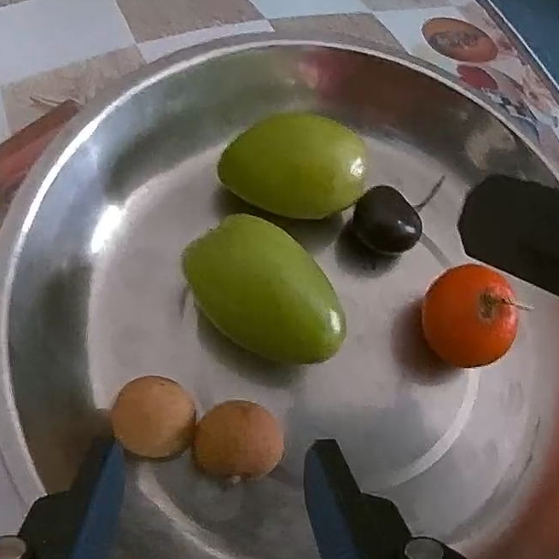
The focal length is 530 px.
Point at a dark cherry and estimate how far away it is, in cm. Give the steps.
Location: (386, 218)
Edges: (358, 199), (409, 250)
Span in pixels = √((409 − 358)² + (250 − 199)²) = 72 px
Physical span ≈ 2.6 cm
Depth = focal length × physical span ÷ span in pixels = 530 × 2.6 ÷ 72 = 19.1 cm
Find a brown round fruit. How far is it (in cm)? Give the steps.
Location: (239, 438)
Edges: (193, 440), (283, 440)
Span in pixels = 283 − 193 = 90 px
Physical span ≈ 2.6 cm
Depth = focal length × physical span ÷ span in pixels = 530 × 2.6 ÷ 90 = 15.3 cm
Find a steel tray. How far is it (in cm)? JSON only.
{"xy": [64, 190], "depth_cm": 16.4}
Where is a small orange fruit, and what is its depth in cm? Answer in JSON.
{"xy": [469, 314], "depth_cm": 15.8}
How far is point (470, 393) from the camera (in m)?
0.18
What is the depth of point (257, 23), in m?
0.23
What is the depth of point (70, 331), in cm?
16.6
